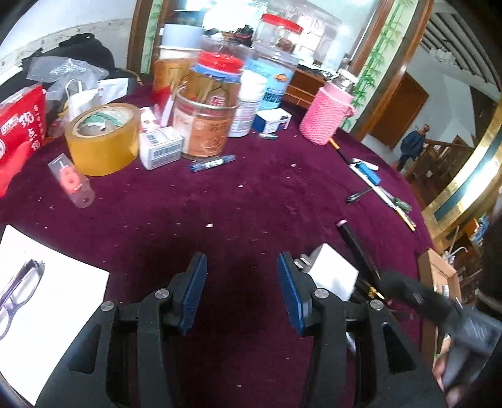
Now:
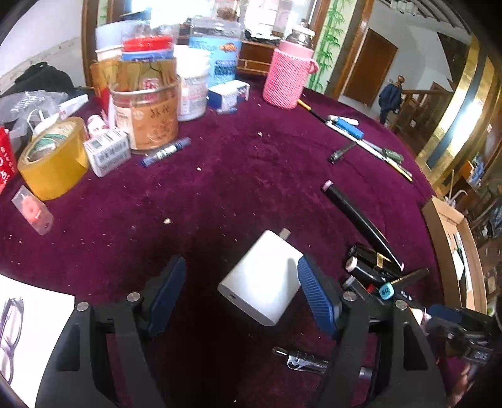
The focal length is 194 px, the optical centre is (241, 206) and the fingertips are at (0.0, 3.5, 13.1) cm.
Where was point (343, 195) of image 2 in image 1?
[352, 233]
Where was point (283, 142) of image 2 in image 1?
[310, 176]
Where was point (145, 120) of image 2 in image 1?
[203, 131]
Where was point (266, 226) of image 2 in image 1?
[288, 248]
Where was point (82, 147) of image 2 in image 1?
[137, 137]
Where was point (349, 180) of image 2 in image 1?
[359, 221]
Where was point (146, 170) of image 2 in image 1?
[193, 175]
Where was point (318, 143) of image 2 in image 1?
[339, 183]
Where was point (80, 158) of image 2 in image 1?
[132, 146]
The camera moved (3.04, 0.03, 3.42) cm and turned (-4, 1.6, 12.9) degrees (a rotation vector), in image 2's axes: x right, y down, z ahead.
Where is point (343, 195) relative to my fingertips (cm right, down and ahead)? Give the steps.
Same point in image 1: (352, 233)
Lens distortion: too large to triangulate
Depth ≈ 20.7 cm
Right of the camera ≈ 12.1 cm
Down from the camera ≈ -1.2 cm
Offset = (right, down, depth) - fingertips = (12.1, -1.2, 20.7) - (0.0, 3.5, 13.1) = (12.1, -4.7, 7.6) cm
Would the fingertips close on that exact spot? no
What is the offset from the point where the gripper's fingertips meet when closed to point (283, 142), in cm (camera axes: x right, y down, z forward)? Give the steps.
Same point in image 1: (310, 176)
Lens distortion: too large to triangulate
Depth ≈ 27.2 cm
Right of the camera ≈ 6.2 cm
Down from the camera ≈ -9.5 cm
Offset = (right, down, depth) - fingertips = (6.2, -9.5, 27.2) - (0.0, 3.5, 13.1) = (6.2, -13.0, 14.1) cm
Would the fingertips close on that exact spot? no
